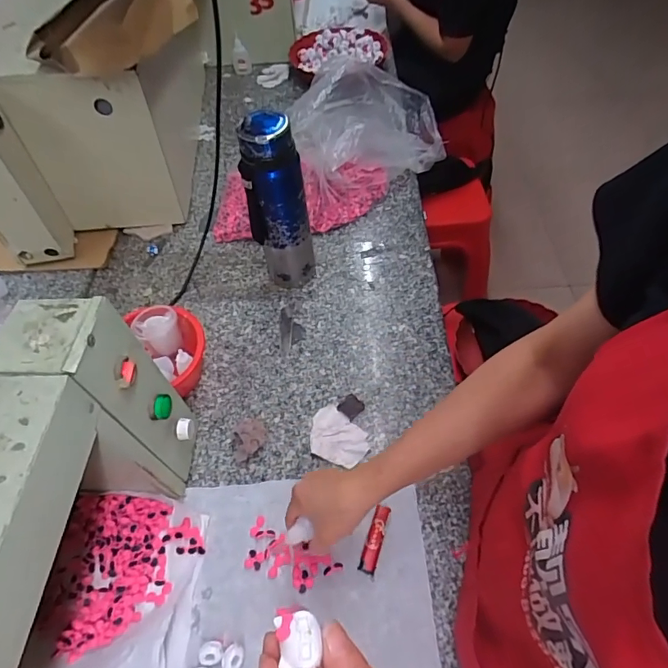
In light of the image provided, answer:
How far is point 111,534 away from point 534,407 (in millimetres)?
490

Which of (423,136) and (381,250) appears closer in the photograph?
(381,250)

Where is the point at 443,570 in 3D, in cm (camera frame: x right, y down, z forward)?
(12.4, 26.8, 52.9)

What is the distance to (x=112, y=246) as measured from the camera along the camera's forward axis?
0.87 m

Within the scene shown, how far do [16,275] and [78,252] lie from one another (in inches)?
4.31

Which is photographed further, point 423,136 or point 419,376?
point 423,136

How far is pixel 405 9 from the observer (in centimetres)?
130.4

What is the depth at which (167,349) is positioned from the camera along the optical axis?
2.200ft

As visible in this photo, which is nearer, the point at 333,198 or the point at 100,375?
the point at 100,375

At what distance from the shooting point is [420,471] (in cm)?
44.2

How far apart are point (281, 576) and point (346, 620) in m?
0.09

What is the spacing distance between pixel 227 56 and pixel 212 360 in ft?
2.98

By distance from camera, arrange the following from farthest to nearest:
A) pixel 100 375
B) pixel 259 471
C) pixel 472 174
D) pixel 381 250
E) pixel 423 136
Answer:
pixel 472 174
pixel 423 136
pixel 381 250
pixel 259 471
pixel 100 375

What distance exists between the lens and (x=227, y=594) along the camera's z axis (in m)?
0.53

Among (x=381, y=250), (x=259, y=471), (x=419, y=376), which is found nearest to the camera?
(x=259, y=471)

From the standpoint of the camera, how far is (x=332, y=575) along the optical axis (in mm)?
530

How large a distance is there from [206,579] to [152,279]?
50.7cm

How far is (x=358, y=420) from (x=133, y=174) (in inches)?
23.72

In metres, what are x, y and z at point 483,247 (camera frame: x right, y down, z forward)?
(0.422, -0.244, 1.315)

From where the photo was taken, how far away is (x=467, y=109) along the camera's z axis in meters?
1.45

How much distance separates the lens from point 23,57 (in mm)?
665

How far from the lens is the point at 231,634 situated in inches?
19.91

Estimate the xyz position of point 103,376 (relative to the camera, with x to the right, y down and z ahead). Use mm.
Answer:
(-206, 38, 415)
